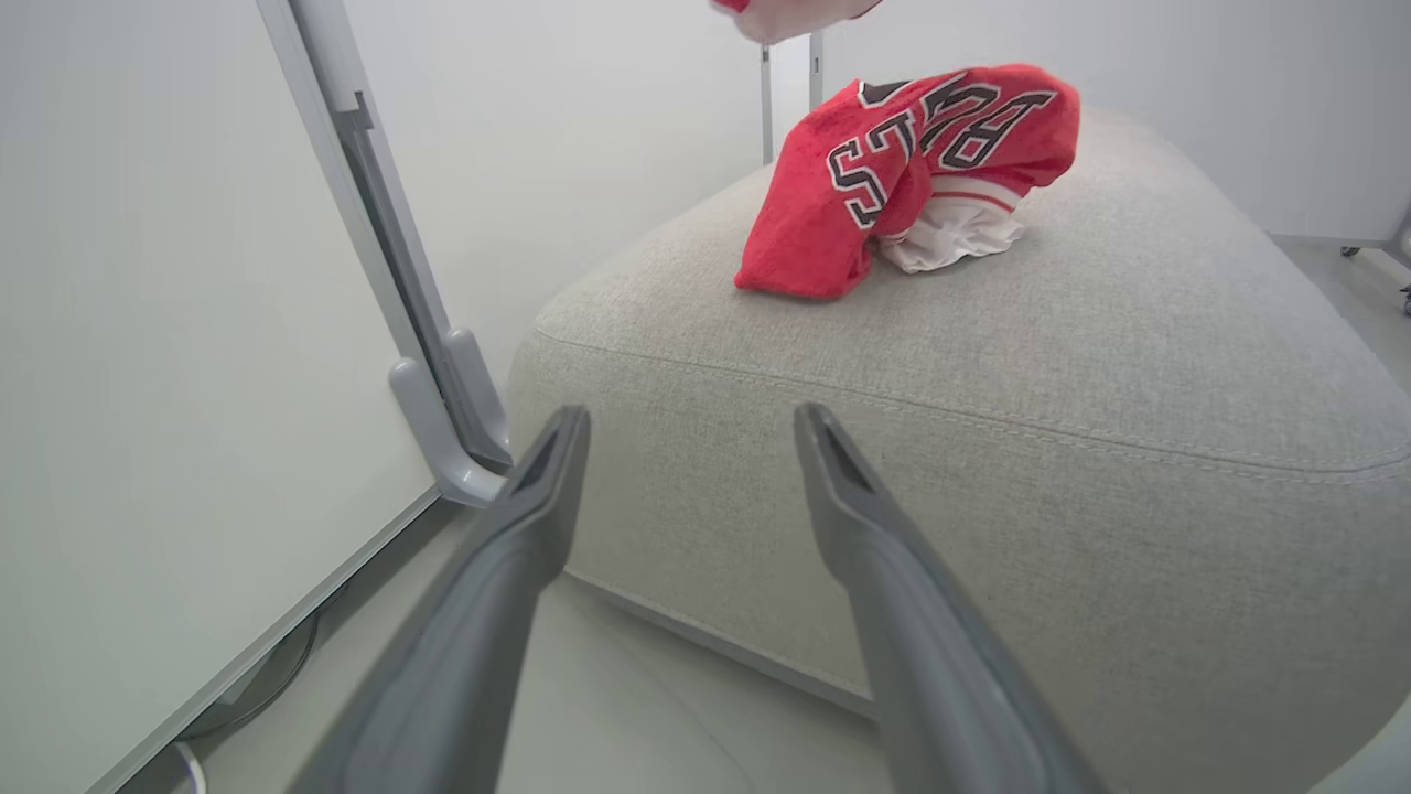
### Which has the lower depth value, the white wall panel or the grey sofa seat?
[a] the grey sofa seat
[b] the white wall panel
[a] the grey sofa seat

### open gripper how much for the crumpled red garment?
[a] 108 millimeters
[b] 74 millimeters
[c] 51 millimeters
[a] 108 millimeters

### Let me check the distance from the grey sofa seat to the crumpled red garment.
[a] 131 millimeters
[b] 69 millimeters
[a] 131 millimeters

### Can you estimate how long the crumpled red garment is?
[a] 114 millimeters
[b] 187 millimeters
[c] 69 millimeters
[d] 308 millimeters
[b] 187 millimeters

